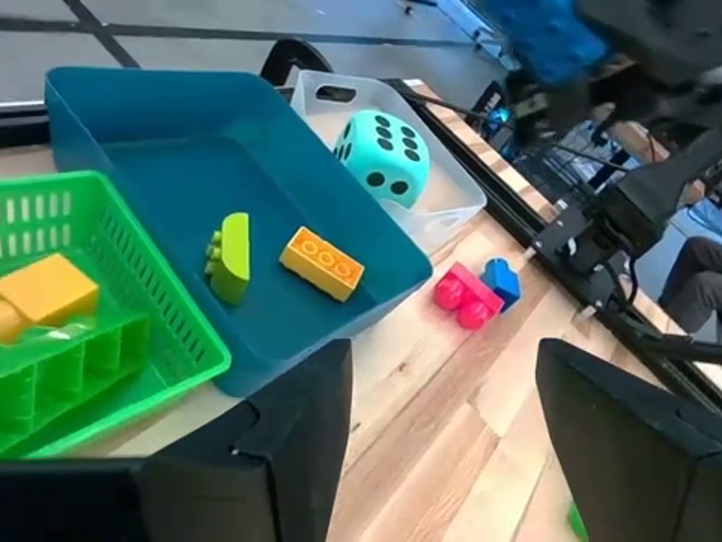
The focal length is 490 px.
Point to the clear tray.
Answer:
(459, 204)

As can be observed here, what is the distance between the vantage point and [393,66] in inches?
125.58

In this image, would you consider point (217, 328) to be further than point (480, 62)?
No

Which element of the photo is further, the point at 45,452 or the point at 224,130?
the point at 224,130

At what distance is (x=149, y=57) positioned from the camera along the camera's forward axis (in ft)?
6.603

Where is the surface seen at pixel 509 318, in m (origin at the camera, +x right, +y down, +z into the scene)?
(0.164, 0.052, 0.523)

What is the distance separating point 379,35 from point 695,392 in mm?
3379

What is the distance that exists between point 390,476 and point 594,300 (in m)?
0.397

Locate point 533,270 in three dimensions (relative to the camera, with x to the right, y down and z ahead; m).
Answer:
(0.226, -0.001, 0.619)

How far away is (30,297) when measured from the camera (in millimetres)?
271

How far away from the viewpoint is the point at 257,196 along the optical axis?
0.458 metres

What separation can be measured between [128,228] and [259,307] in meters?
0.112

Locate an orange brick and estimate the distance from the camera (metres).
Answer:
(324, 258), 0.412 metres

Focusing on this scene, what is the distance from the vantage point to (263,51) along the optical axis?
2507mm

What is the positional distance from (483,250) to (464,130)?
0.296 metres

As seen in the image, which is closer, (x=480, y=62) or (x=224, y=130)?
(x=224, y=130)

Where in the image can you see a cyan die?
[381, 154]

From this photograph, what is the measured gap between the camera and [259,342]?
1.172 ft

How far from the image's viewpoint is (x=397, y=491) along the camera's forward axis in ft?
1.089

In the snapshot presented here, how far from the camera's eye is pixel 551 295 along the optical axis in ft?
1.966
